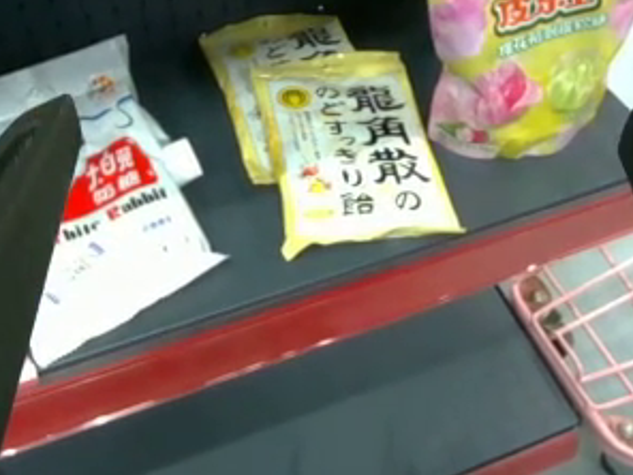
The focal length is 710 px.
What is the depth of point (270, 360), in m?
0.494
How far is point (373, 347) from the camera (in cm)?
87.8
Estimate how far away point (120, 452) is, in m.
0.790
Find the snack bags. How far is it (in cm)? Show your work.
Pixel: (358, 161)
Edge pixels: (275, 162), (427, 137)
Apparent size = √((427 - 275)² + (162 - 137)²) = 154 px
Real size ≈ 12.1 cm
Depth = focal length × real size / apparent size = 710 × 12.1 / 154 = 55.8 cm
